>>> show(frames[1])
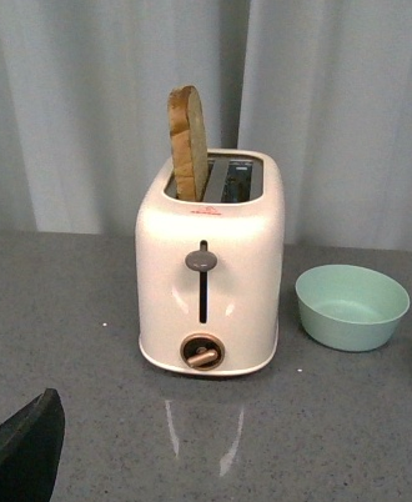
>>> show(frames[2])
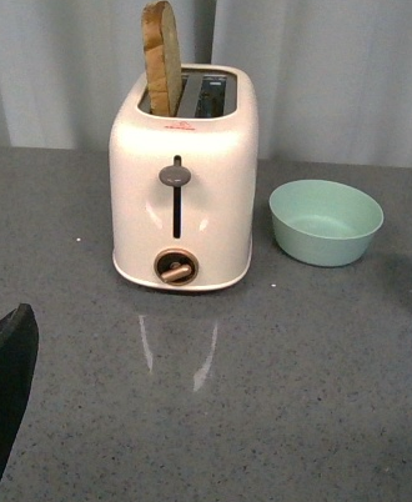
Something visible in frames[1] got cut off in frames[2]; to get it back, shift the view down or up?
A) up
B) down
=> A) up
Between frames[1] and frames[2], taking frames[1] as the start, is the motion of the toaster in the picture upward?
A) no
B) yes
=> B) yes
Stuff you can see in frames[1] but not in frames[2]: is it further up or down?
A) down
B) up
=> B) up
